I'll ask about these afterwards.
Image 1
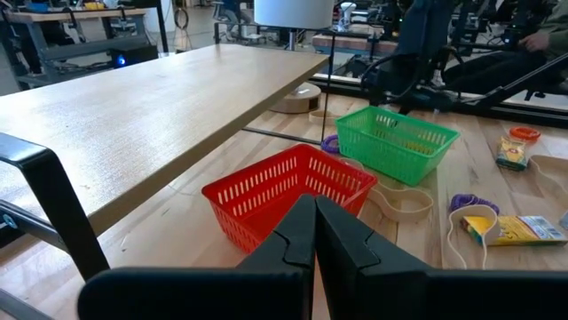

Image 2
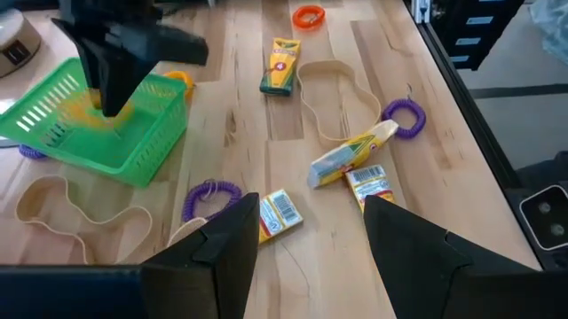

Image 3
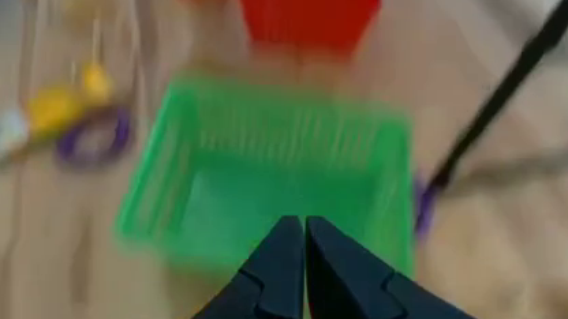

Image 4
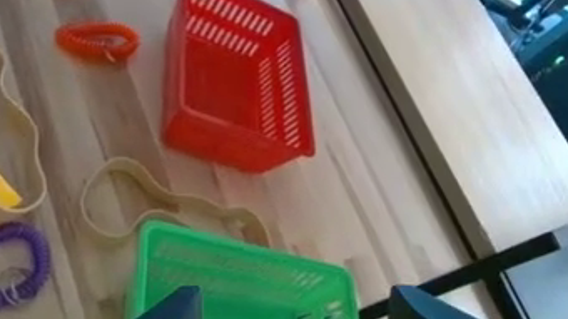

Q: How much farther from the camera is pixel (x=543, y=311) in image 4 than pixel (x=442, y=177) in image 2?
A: 200.7cm
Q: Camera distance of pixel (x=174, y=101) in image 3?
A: 27.4cm
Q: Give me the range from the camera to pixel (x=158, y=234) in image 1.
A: 31.4cm
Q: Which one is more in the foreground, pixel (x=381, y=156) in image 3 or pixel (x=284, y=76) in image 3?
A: Pixel (x=381, y=156) in image 3
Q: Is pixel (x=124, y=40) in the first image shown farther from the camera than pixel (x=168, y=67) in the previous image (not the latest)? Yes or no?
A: Yes
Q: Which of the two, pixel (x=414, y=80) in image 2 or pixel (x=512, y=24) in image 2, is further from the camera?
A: Pixel (x=512, y=24) in image 2
